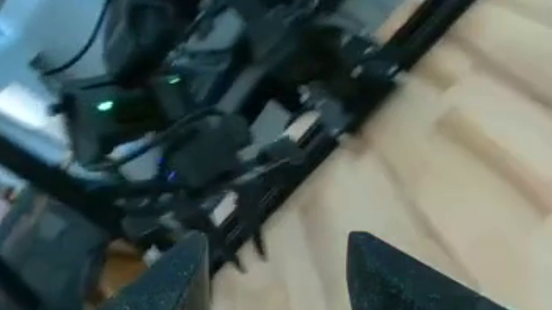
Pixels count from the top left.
The real-world distance between the spot at 513,33 and the spot at 73,85 is approximately 44.7 cm.
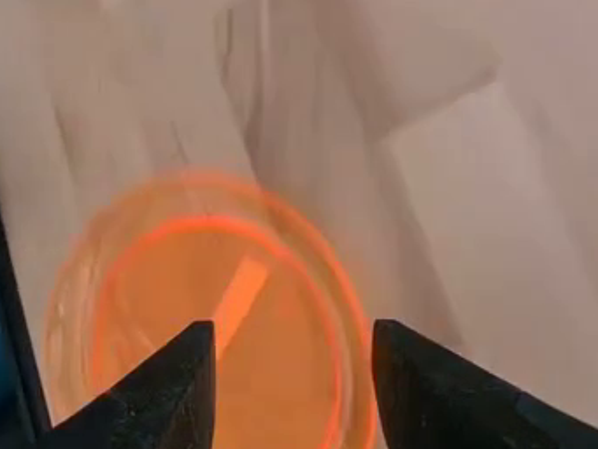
The real-world distance between the spot at 358,211 and the spot at 395,4 is approximately 7.1 cm.
